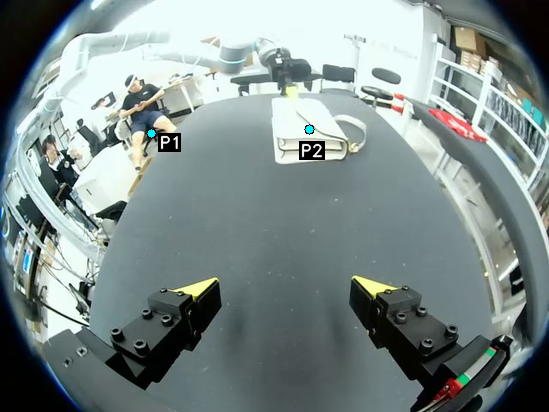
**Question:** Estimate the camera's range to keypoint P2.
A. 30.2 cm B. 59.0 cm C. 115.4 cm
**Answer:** A. 30.2 cm

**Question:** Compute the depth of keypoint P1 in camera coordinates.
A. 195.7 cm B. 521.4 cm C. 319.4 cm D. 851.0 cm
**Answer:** A. 195.7 cm

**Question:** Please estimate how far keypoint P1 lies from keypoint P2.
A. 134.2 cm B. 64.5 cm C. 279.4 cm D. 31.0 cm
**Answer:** C. 279.4 cm

